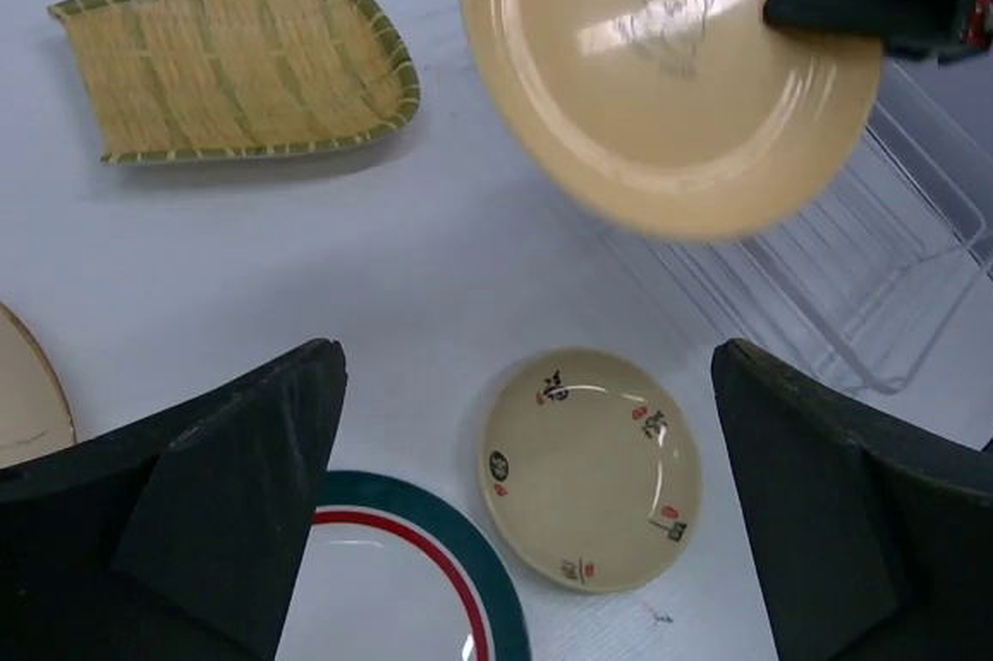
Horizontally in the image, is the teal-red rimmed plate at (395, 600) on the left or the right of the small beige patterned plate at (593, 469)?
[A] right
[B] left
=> B
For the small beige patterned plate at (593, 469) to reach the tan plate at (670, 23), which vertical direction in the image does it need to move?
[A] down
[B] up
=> B
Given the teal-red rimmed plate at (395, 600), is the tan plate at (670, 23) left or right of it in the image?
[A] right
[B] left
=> A
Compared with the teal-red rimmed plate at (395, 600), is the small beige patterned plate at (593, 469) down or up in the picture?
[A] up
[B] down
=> A
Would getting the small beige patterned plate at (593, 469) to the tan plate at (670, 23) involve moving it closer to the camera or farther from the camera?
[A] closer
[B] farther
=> A
